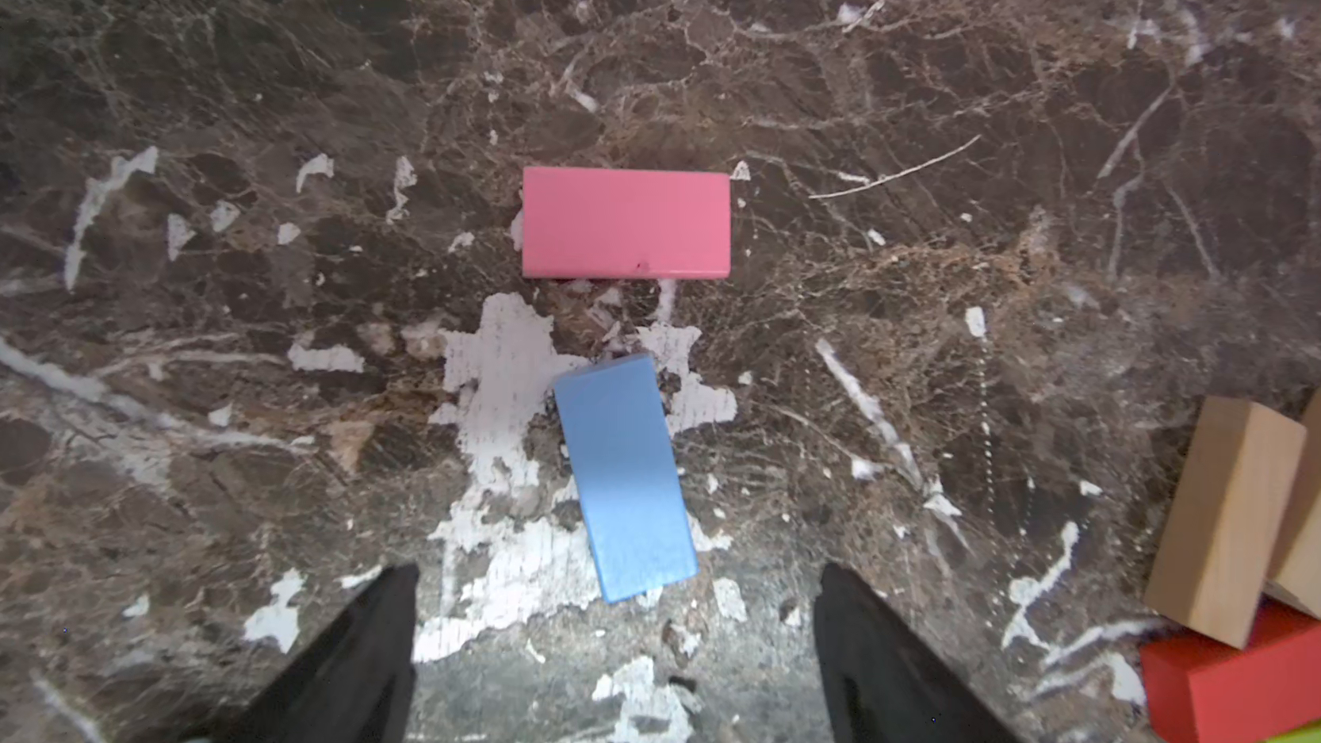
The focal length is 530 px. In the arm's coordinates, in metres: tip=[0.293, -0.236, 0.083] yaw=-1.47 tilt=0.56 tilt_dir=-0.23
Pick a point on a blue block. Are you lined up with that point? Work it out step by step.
Blue block: pixel (605, 398)
Where the gripper would land: (580, 502)
Error right in the picture ≈ 0.007 m
Error up in the picture ≈ 0.026 m
Picture right, in the arm's axes = (cos(yaw), sin(yaw)) = (cos(-1.47), sin(-1.47)) = (0.101, -0.995)
Picture up, in the arm's axes = (-sin(yaw), cos(yaw)) = (0.995, 0.101)
Move = error right * picture right + error up * picture up = 0.007 * (0.101, -0.995) + 0.026 * (0.995, 0.101) = (0.027, -0.004) m
Target = tip + move = (0.293, -0.236) + (0.027, -0.004) = (0.320, -0.240) m
Length of the move = sqrt(0.027^2 + (-0.004)^2) = 0.027 m
Lined up (within 0.02 m)? 0.027 >= 0.02, so no
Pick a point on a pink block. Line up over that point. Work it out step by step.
Pink block: pixel (610, 223)
Where the gripper would land: (580, 502)
Error right in the picture ≈ 0.008 m
Error up in the picture ≈ 0.073 m
Picture right, in the arm's axes = (cos(yaw), sin(yaw)) = (cos(-1.47), sin(-1.47)) = (0.101, -0.995)
Picture up, in the arm's axes = (-sin(yaw), cos(yaw)) = (0.995, 0.101)
Move = error right * picture right + error up * picture up = 0.008 * (0.101, -0.995) + 0.073 * (0.995, 0.101) = (0.073, -0.001) m
Target = tip + move = (0.293, -0.236) + (0.073, -0.001) = (0.366, -0.237) m
Length of the move = sqrt(0.073^2 + (-0.001)^2) = 0.073 m
Lined up to begin with (within 0.02 m)? 0.073 >= 0.02, so no
